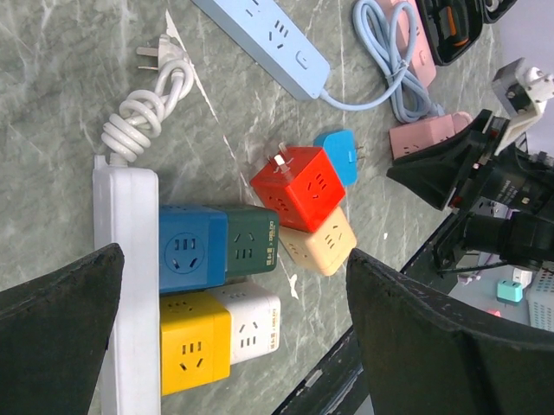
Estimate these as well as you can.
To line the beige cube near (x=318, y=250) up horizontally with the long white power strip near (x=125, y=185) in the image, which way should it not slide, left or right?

right

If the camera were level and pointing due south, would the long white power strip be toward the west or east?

east

